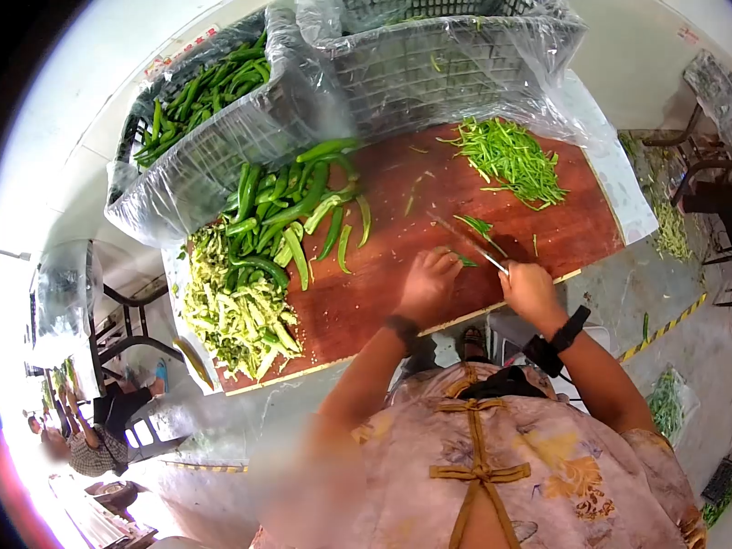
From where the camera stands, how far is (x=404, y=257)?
1.712ft

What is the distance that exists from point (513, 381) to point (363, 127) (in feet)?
1.705

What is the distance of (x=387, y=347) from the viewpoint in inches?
15.51

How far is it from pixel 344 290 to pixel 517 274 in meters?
0.309

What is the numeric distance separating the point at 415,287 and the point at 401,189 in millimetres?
207

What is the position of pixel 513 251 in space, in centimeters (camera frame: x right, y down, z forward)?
(27.7, -4.7, 47.9)

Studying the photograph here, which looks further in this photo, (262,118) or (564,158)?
(564,158)

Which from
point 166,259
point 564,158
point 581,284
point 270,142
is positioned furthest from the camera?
point 581,284

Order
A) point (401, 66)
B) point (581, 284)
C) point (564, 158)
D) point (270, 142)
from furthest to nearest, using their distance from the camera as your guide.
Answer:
point (581, 284), point (564, 158), point (270, 142), point (401, 66)

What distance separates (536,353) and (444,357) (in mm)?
834

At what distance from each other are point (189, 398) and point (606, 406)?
181.1 cm

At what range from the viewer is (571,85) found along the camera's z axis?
488 mm

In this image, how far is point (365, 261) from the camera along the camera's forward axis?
52.9 cm

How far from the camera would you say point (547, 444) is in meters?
0.166

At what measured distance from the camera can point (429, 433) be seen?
229 mm

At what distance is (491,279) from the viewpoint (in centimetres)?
48.9

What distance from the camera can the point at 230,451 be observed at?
122.8 cm

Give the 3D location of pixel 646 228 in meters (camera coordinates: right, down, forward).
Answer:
(0.672, -0.132, 0.419)

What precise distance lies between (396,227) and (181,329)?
577mm

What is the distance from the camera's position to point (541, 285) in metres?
0.347

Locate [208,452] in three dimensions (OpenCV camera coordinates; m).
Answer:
(-0.986, 1.003, 1.222)

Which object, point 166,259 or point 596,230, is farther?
point 166,259
